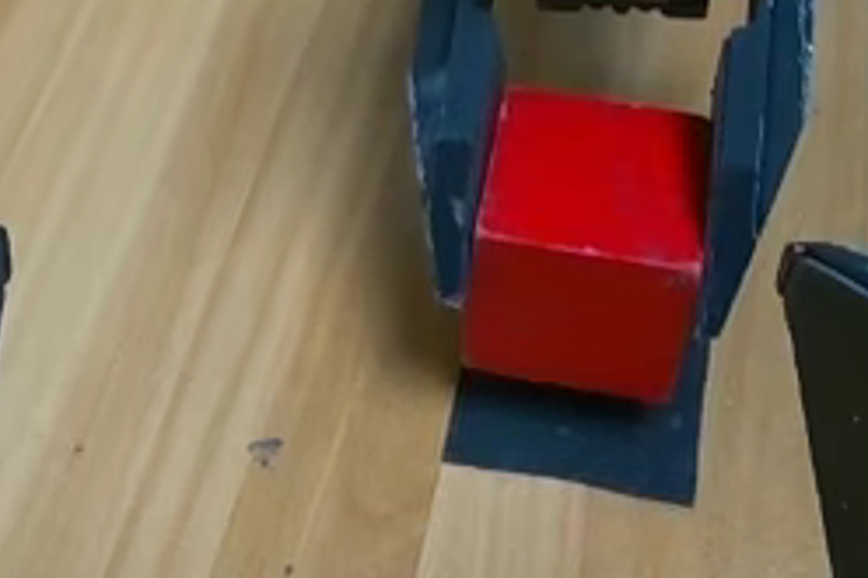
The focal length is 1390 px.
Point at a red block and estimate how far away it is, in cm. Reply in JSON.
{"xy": [596, 187], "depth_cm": 24.9}
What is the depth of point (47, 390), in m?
0.290
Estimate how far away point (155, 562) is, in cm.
26.2
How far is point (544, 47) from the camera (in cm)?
34.6
